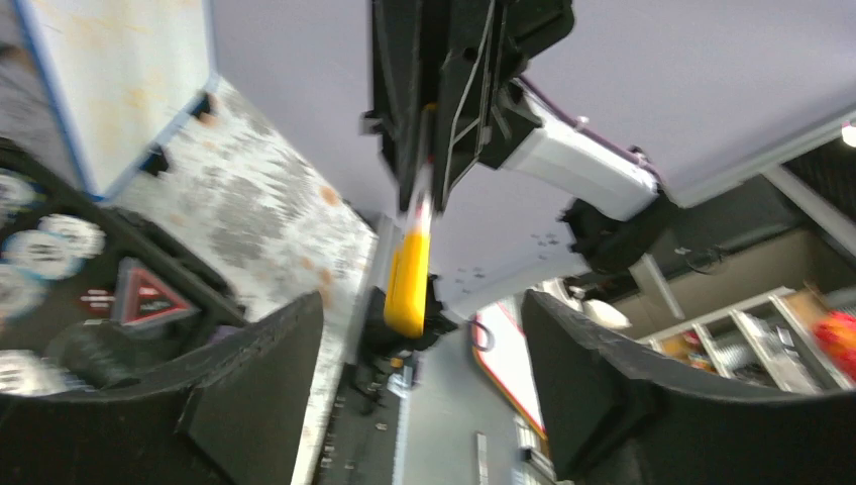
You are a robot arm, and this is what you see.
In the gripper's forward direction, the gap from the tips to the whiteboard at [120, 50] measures 30.5 cm.
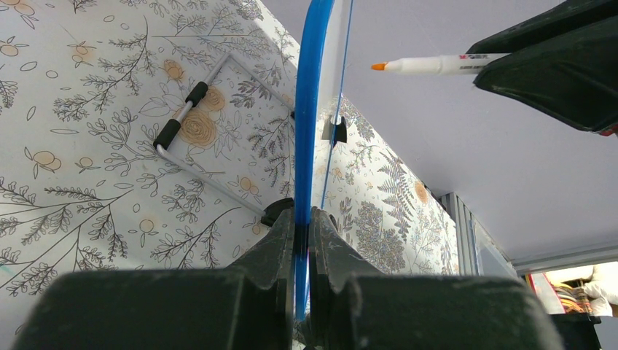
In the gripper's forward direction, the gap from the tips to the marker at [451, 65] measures 6.2 cm.
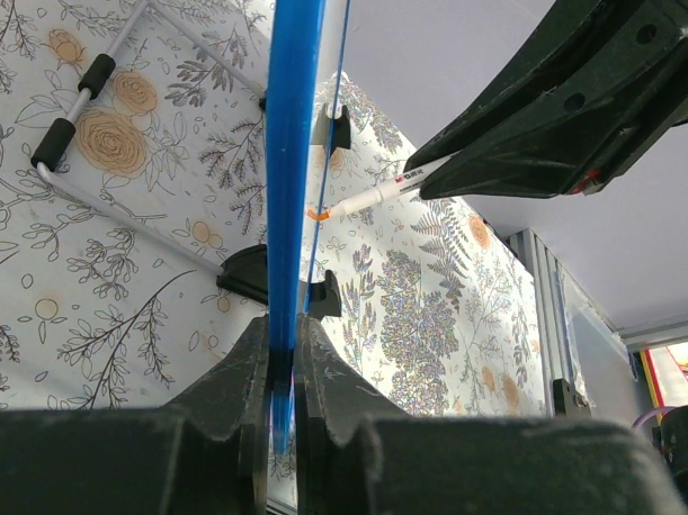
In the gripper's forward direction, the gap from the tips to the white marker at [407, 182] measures 11.0 cm.
